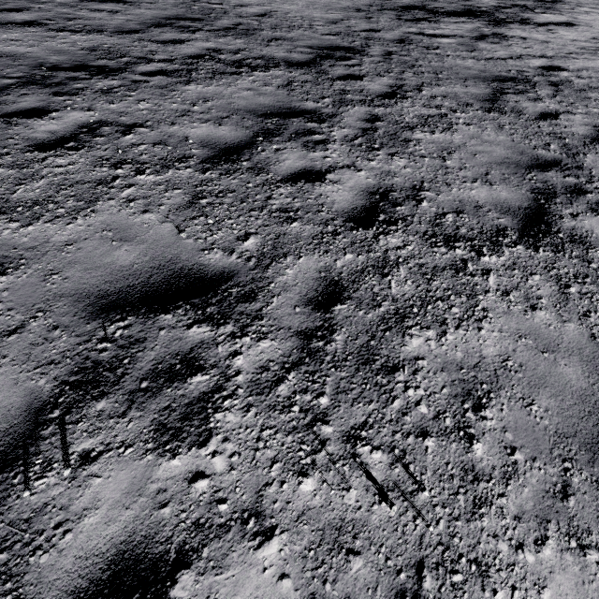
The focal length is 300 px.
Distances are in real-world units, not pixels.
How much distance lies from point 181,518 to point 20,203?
11.5ft

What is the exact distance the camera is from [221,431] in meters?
2.02

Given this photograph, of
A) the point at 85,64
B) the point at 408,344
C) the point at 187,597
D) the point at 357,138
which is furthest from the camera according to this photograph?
the point at 85,64

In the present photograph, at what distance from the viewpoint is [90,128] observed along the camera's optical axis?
13.8 ft

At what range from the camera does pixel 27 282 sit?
102 inches

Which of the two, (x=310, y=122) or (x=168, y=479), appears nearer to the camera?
(x=168, y=479)

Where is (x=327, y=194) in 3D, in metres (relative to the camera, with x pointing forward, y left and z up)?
(3.77, -0.35, 1.33)

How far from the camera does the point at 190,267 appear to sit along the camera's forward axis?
9.32ft

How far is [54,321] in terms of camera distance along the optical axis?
2.39 m

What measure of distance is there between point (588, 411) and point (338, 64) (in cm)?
789

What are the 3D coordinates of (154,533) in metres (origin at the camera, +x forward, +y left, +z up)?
(1.69, 0.81, -1.31)

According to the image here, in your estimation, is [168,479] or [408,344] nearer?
[168,479]

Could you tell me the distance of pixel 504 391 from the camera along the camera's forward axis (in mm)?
2381

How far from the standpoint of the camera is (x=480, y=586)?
66.1 inches

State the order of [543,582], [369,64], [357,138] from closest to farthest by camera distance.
1. [543,582]
2. [357,138]
3. [369,64]

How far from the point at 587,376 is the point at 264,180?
3843mm

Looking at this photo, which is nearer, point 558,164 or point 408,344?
point 408,344

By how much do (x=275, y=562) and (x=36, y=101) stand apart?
21.6 feet

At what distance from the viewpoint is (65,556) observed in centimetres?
160

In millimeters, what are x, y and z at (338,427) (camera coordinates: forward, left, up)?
(2104, -273, -897)

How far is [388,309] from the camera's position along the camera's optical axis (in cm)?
276

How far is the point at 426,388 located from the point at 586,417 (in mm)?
1251

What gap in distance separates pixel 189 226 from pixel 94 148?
2060mm
